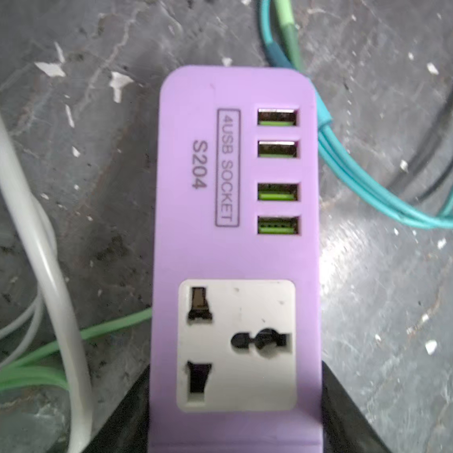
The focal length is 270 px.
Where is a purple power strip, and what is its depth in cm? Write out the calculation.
Pixel: (210, 243)
Opposite edges: (153, 272), (318, 272)
Size in the image = 318 - 153 = 165 px
Real size ~ 4.8 cm
Distance from the camera = focal length * real size / size in the image = 270 * 4.8 / 165 = 7.9 cm
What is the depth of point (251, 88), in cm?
8.3
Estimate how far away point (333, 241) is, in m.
0.135
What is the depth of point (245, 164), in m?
0.081
